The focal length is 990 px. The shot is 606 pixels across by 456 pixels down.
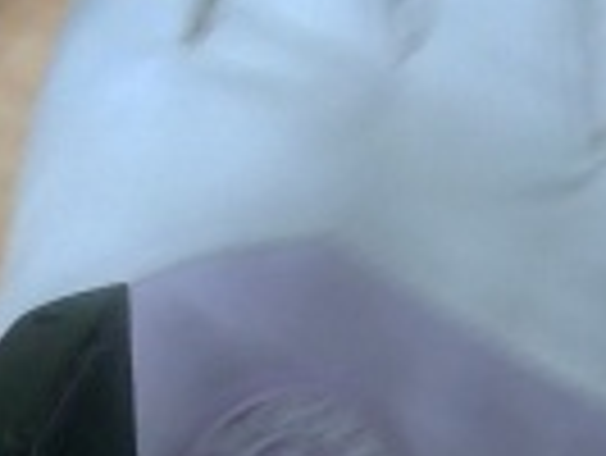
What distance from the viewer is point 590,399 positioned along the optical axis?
0.323 ft

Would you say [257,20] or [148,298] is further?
[257,20]

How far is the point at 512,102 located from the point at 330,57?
2.2cm

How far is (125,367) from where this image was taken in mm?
94

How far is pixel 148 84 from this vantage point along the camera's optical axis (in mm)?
124

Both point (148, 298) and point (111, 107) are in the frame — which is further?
point (111, 107)

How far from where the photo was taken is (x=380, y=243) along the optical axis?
10.2 centimetres

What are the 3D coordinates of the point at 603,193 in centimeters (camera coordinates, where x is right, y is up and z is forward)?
(3.4, 0.4, 11.1)

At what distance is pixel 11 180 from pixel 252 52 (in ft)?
0.27

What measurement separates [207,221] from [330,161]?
1.5cm

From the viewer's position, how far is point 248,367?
3.82 inches

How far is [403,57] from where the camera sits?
0.12 m

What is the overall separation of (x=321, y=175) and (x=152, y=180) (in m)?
0.02

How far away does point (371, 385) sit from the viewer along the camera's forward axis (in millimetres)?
97

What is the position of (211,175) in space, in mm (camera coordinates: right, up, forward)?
(-10, 6, 109)

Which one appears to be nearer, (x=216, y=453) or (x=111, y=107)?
(x=216, y=453)

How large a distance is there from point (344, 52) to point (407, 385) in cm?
4.1

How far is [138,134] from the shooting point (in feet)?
0.39

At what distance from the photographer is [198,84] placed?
0.12 m

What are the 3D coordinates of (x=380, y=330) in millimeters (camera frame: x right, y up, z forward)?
(8, -10, 99)

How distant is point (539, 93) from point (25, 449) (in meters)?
0.08
